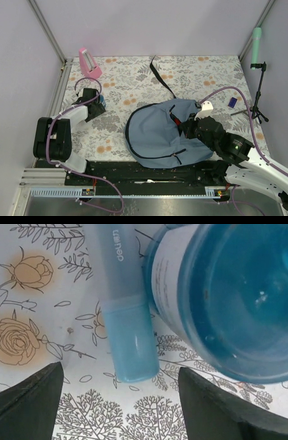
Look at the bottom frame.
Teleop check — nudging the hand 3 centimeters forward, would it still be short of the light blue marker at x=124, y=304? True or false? False.
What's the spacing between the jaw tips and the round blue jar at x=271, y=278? Estimated at 9 centimeters.
